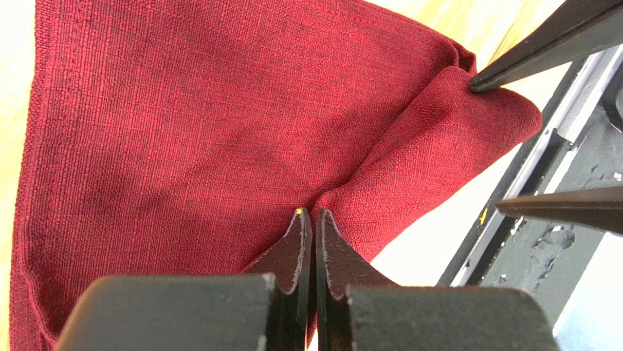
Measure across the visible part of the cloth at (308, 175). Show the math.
Actual size ≈ 18.9 cm
Edge pixels: (21, 175), (474, 175)
Size in the image = 474 - 21 = 453 px
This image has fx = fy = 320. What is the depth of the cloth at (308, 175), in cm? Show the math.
Depth = focal length · actual size / size in the image = 320 · 18.9 / 453 = 13.4 cm
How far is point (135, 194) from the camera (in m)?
0.127
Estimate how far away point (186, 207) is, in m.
0.136
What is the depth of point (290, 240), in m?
0.105
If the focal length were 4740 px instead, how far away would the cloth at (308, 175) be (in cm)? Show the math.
Depth = focal length · actual size / size in the image = 4740 · 18.9 / 453 = 197.8 cm
